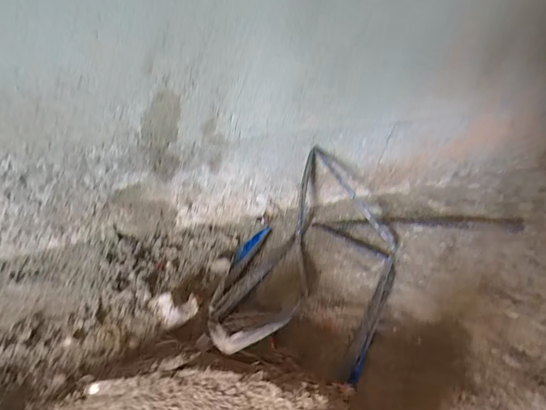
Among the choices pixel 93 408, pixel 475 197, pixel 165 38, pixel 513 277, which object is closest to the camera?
pixel 93 408

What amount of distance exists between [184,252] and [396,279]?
0.396m

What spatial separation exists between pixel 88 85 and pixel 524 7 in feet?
2.881

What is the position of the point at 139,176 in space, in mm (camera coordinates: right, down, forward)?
(-244, -52, 668)

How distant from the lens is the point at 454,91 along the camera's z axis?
2.697ft

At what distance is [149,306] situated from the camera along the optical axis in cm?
56.6

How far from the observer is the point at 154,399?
0.401 metres

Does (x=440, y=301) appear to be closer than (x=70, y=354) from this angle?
No

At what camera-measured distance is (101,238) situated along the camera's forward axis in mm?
703

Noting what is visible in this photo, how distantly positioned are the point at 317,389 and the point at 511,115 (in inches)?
37.14

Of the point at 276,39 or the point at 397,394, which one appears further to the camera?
the point at 276,39

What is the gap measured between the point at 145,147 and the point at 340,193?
0.443 meters

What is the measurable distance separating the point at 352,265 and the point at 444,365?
0.235 meters

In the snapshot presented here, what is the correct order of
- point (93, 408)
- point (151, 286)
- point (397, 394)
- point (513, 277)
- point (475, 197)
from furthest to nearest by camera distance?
point (475, 197) → point (513, 277) → point (151, 286) → point (397, 394) → point (93, 408)

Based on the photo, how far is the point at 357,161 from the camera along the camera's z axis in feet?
2.778

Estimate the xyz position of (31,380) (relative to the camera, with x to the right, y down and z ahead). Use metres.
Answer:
(-0.312, 0.227, 0.472)

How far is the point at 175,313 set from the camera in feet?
1.789

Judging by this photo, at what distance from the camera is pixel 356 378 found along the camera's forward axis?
0.482 metres

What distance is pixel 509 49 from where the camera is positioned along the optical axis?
0.847m

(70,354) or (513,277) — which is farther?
(513,277)

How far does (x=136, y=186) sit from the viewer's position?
0.680 meters

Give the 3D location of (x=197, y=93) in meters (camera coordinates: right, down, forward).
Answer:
(-0.125, -0.185, 0.604)

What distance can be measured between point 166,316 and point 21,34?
1.414 ft
